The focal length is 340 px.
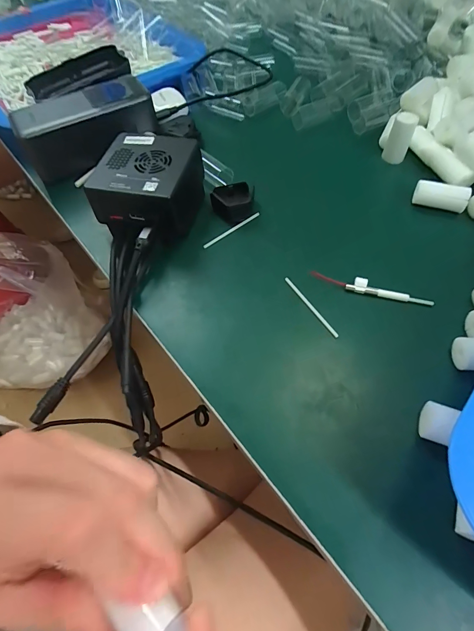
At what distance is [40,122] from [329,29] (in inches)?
17.20

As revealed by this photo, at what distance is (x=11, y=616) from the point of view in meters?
0.120

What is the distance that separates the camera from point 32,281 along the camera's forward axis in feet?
2.677

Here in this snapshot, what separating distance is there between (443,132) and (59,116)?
1.147 feet

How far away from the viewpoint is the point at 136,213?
0.888ft

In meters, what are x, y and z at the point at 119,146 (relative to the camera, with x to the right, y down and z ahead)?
(-0.098, -0.141, 0.284)

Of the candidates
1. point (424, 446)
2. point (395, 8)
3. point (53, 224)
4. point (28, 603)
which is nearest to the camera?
point (28, 603)

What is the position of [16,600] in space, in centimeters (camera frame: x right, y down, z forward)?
(-7.9, 10.2, 12.2)

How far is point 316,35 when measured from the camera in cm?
49.2

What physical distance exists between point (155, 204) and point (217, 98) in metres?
0.204

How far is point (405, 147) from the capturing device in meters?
0.322

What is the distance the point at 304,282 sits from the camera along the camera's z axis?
266mm

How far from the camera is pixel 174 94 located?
370mm

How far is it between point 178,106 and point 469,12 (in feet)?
1.260

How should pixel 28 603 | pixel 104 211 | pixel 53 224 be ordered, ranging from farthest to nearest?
pixel 53 224 > pixel 104 211 > pixel 28 603

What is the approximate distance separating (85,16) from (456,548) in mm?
715

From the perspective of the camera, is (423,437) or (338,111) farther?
(338,111)

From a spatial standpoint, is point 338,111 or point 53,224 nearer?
point 338,111

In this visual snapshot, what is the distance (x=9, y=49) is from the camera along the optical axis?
471mm

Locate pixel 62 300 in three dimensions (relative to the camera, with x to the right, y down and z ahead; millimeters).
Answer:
(-448, -40, 874)

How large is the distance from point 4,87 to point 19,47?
10.7cm

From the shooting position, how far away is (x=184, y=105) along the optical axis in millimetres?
366

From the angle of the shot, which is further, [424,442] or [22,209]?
[22,209]
